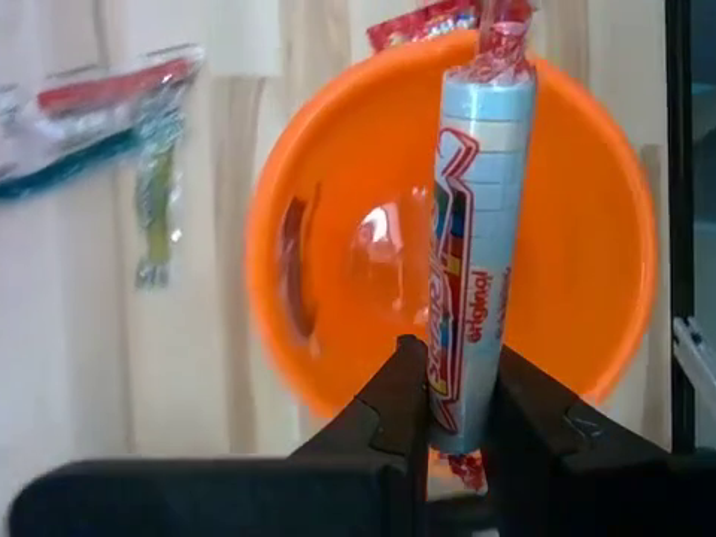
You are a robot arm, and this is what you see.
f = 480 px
The surface at 345,243 is further than the pale wrapped candy stick at pixel 472,224 by how much?
A) 229 millimetres B) 150 millimetres C) 530 millimetres D) 348 millimetres
Answer: A
Checking: how far is the surface at 461,187 from my camera right now?
A) 34 millimetres B) 17 millimetres C) 67 millimetres D) 135 millimetres
Answer: C
Looking at this photo, what's the depth of the orange bucket at pixel 582,269?
A) 124 millimetres B) 382 millimetres C) 670 millimetres D) 218 millimetres
Answer: D
depth of the surface at 49,261
A) 431 millimetres B) 296 millimetres
Answer: B
Report the depth value at the surface at 148,152.
A) 298 millimetres B) 502 millimetres
Answer: A
Answer this for the image: the surface at 448,48 closer to the camera than the surface at 245,294?
A) No B) Yes
Answer: B
the camera and the surface at 685,390 less than 140 millimetres apart?
A) No B) Yes
Answer: A
